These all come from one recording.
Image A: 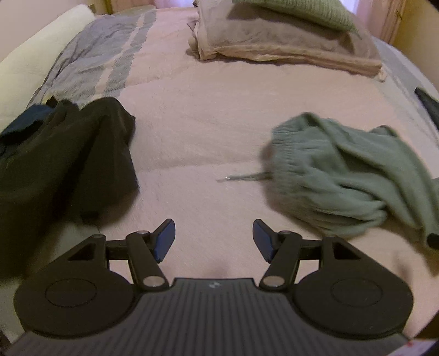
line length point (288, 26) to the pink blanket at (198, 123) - 43.8 centimeters
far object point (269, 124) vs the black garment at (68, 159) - Point (269, 124)
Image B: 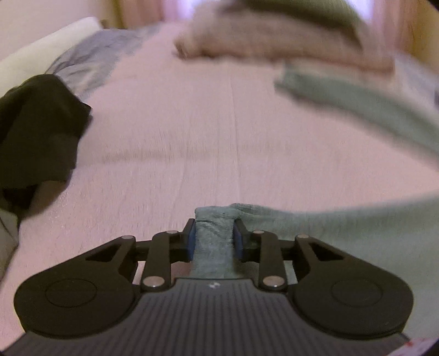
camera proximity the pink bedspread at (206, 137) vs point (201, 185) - Point (201, 185)
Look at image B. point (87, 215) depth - 19.9 centimeters
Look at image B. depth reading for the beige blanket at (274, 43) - 43.0 centimeters
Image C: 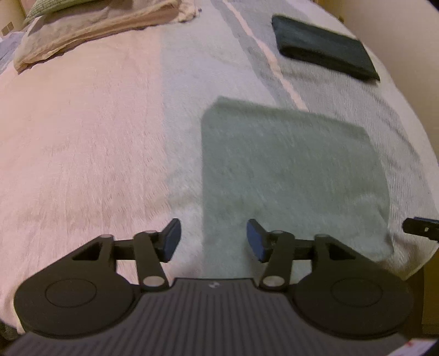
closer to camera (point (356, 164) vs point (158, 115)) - Point (356, 164)
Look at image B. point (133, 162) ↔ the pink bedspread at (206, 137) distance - 10.4 centimeters
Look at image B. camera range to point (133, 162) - 25.1 centimeters
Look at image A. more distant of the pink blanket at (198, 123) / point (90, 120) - The pink blanket at (198, 123)
